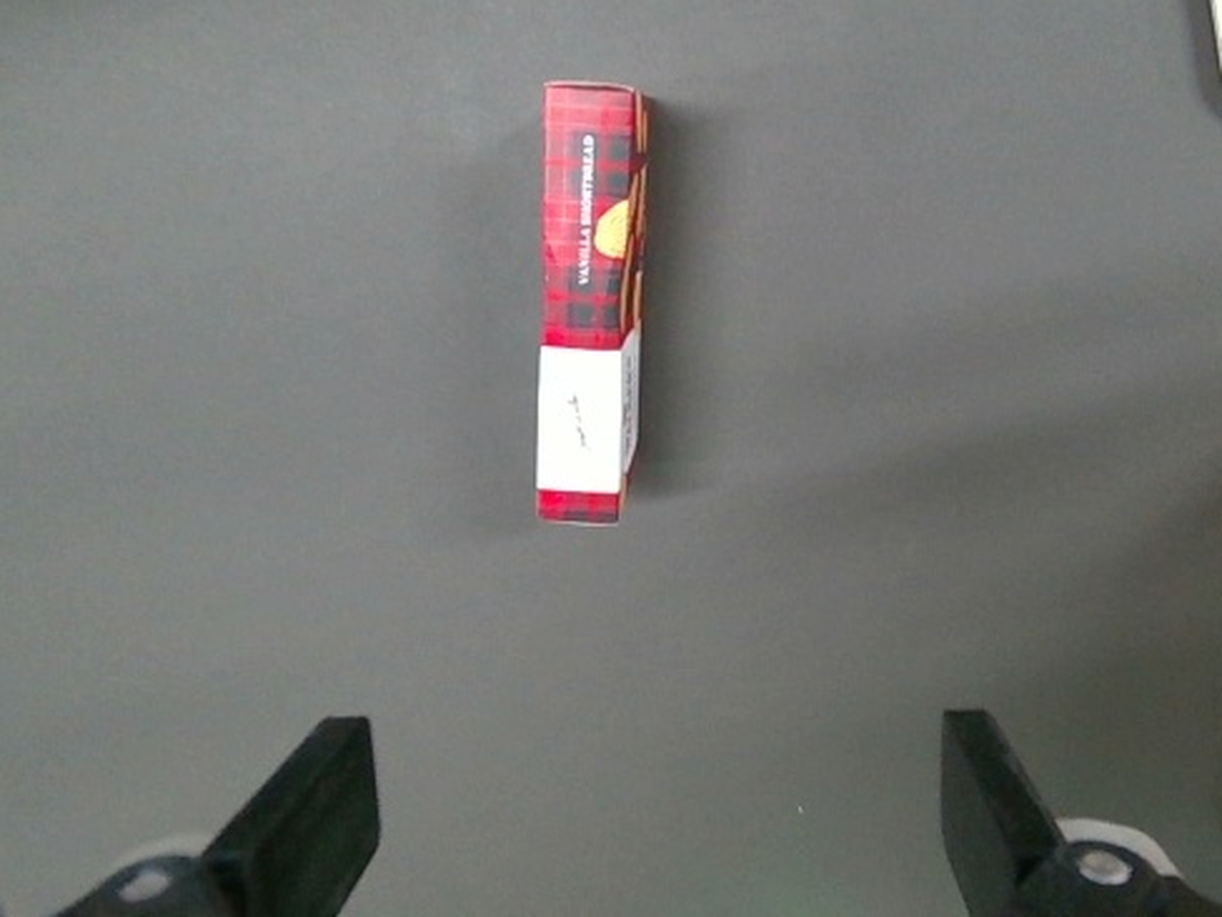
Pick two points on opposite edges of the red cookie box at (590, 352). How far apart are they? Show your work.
Actual size: about 20.8 cm
Edge pixels: (586, 521), (598, 83)
Size in pixels = sqrt((598 - 586)^2 + (521 - 83)^2) = 438 px
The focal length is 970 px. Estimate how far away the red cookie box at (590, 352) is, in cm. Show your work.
Depth = focal length * actual size / size in pixels = 970 * 20.8 / 438 = 46.1 cm
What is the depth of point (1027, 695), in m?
0.619
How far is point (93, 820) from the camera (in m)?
0.640
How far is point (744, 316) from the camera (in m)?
0.558
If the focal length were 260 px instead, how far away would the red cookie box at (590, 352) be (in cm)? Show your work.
Depth = focal length * actual size / size in pixels = 260 * 20.8 / 438 = 12.3 cm
